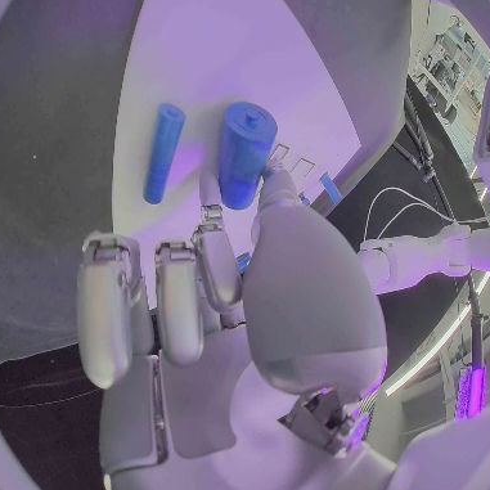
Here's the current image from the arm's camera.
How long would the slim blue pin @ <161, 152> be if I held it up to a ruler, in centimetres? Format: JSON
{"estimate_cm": 4.9}
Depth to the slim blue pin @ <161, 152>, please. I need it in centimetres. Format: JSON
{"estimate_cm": 7.9}
